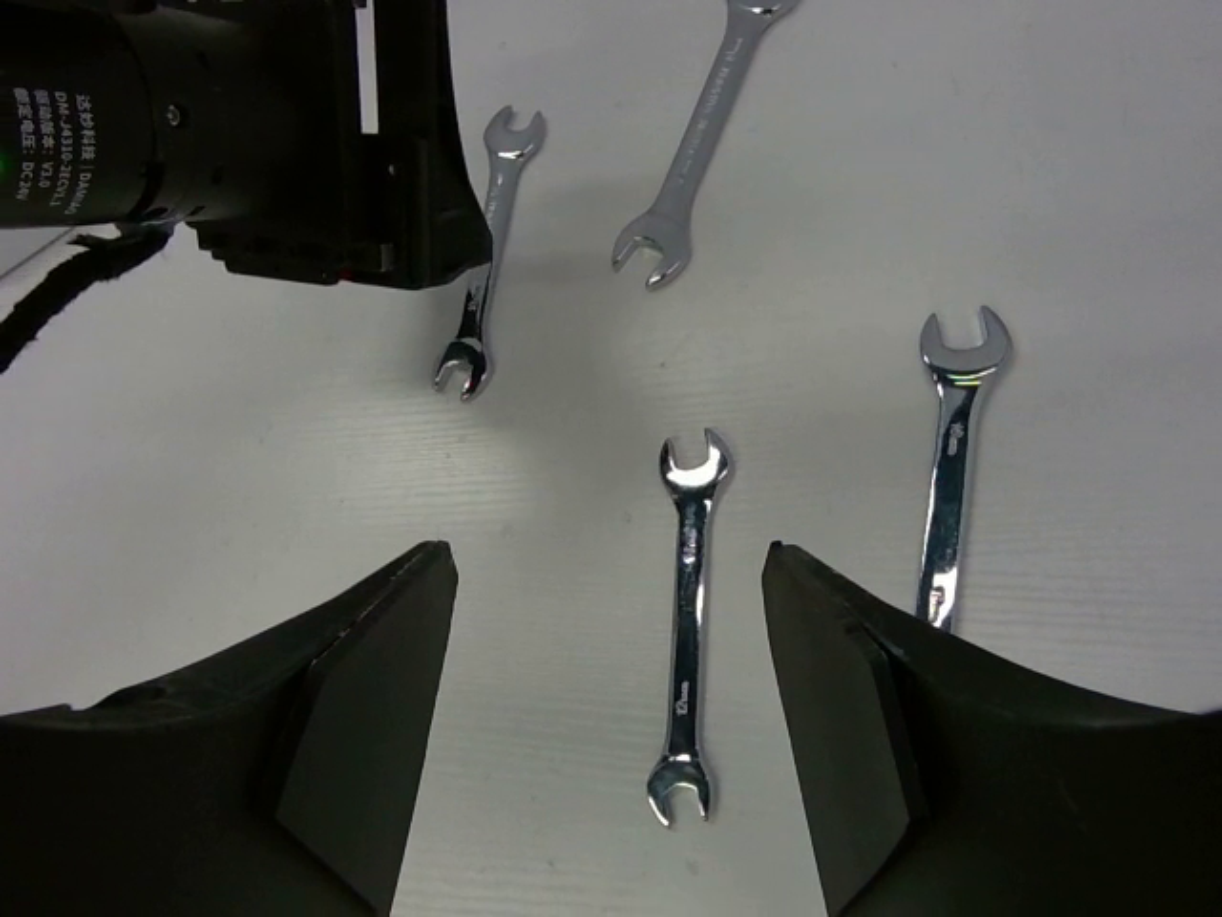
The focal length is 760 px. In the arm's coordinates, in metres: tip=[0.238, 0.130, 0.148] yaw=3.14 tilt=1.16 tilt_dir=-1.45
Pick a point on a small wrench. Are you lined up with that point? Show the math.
Small wrench: pixel (688, 612)
Going straight down, the gripper lands at: (717, 616)
Offset right in the image ~ -0.011 m
Offset up in the image ~ 0.001 m
Image right, in the arm's axes = (cos(yaw), sin(yaw)) = (cos(3.14), sin(3.14)) = (-1.000, 0.002)
Image up, in the arm's axes = (-sin(yaw), cos(yaw)) = (-0.002, -1.000)
Move = offset right * image right + offset up * image up = -0.011 * (-1.000, 0.002) + 0.001 * (-0.002, -1.000) = (0.011, -0.001) m
New position = tip + move = (0.238, 0.130) + (0.011, -0.001) = (0.249, 0.129) m
Distance to move = sqrt(0.011**2 + (-0.001)**2) = 0.011 m
Lined up (within 0.02 m)? 0.011 < 0.02, so yes
